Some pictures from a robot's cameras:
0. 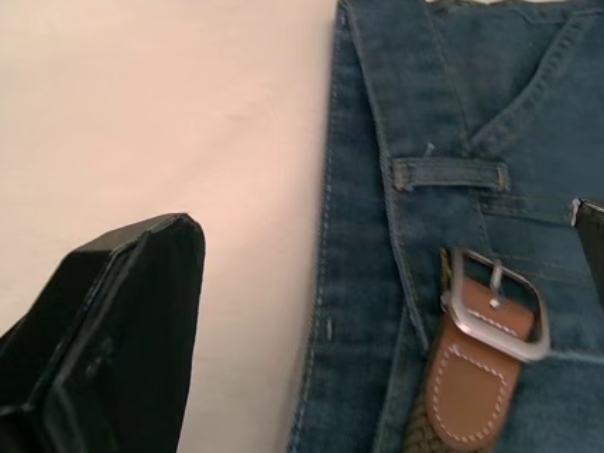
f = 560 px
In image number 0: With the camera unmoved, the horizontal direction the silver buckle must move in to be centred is left.
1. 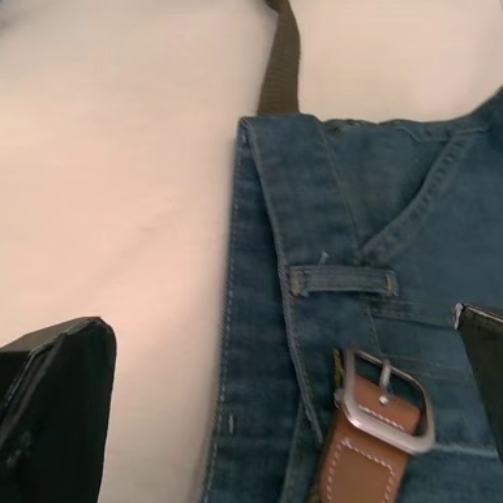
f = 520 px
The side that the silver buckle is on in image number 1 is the right.
